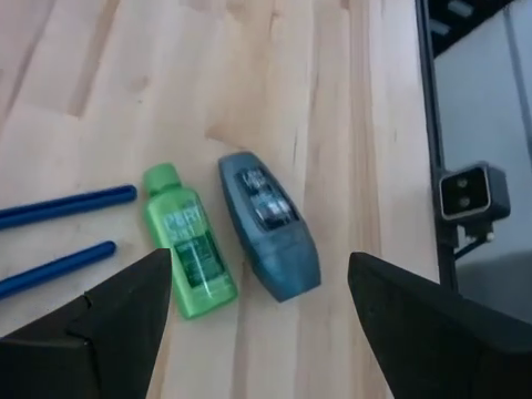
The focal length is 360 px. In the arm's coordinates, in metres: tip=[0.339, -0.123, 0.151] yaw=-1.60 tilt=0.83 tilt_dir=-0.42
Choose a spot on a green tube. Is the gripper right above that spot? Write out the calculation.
Green tube: pixel (175, 215)
Going straight down, the gripper lands at: (161, 312)
Gap right in the image ≈ -0.002 m
Gap up in the image ≈ 0.056 m
Image right, in the arm's axes = (cos(yaw), sin(yaw)) = (cos(-1.60), sin(-1.60)) = (-0.029, -1.000)
Image up, in the arm's axes = (-sin(yaw), cos(yaw)) = (1.000, -0.029)
Move = gap right × image right + gap up × image up = -0.002 × (-0.029, -1.000) + 0.056 × (1.000, -0.029) = (0.056, 0.000) m
Goal = tip + move = (0.339, -0.123) + (0.056, 0.000) = (0.395, -0.123) m
Length of the move = √(0.056² + 0.000²) = 0.056 m
Lined up (within 0.02 m)? 0.056 ≥ 0.02, so no
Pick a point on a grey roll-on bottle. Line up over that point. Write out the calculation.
Grey roll-on bottle: pixel (268, 223)
Going straight down, the gripper lands at: (161, 312)
Gap right in the image ≈ 0.055 m
Gap up in the image ≈ 0.054 m
Image right, in the arm's axes = (cos(yaw), sin(yaw)) = (cos(-1.60), sin(-1.60)) = (-0.029, -1.000)
Image up, in the arm's axes = (-sin(yaw), cos(yaw)) = (1.000, -0.029)
Move = gap right × image right + gap up × image up = 0.055 × (-0.029, -1.000) + 0.054 × (1.000, -0.029) = (0.052, -0.057) m
Goal = tip + move = (0.339, -0.123) + (0.052, -0.057) = (0.391, -0.180) m
Length of the move = √(0.052² + (-0.057)²) = 0.077 m
Lined up before moving (within 0.02 m)? 0.077 ≥ 0.02, so no
